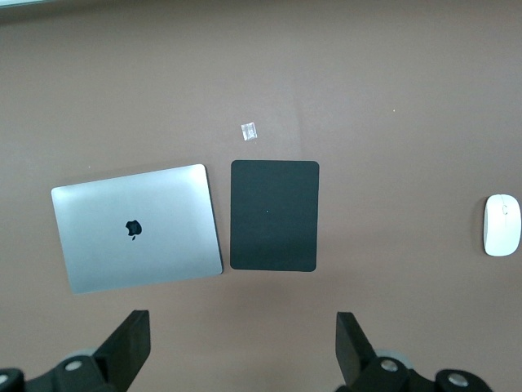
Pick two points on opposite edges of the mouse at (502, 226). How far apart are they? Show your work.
True size ≈ 11.1 cm
Edge pixels: (502, 194), (502, 256)
Size in pixels = 256 - 194 = 62 px
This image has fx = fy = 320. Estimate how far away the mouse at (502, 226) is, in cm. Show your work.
Depth = focal length * true size / size in pixels = 320 * 11.1 / 62 = 57.3 cm
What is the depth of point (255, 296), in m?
0.607
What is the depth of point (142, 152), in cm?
59.4
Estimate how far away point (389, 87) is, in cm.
56.3
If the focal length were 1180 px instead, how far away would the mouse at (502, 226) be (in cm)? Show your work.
Depth = focal length * true size / size in pixels = 1180 * 11.1 / 62 = 211.3 cm
